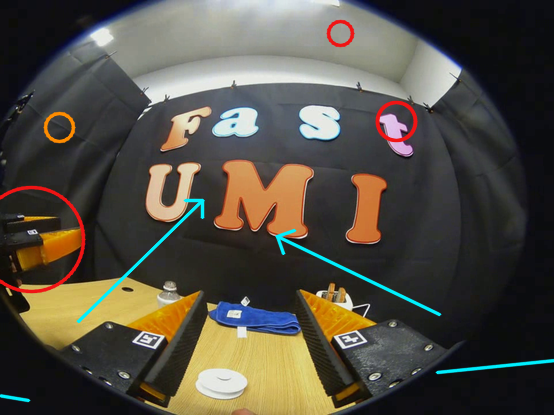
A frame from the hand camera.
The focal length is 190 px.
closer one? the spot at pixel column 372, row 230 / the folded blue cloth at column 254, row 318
the folded blue cloth at column 254, row 318
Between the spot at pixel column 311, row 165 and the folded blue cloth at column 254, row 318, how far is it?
28.1 inches
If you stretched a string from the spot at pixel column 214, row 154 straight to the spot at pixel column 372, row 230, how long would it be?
30.9 inches
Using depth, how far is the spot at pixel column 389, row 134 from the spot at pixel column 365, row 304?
35.1 inches
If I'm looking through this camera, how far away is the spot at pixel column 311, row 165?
28.8 inches
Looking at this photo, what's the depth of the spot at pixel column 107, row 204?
30.0 inches
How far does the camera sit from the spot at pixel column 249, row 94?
34.5 inches
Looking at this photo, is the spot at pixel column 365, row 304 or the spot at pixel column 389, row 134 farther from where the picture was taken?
the spot at pixel column 389, row 134
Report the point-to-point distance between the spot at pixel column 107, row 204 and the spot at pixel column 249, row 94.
45.1 inches
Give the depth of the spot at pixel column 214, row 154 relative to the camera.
31.0 inches
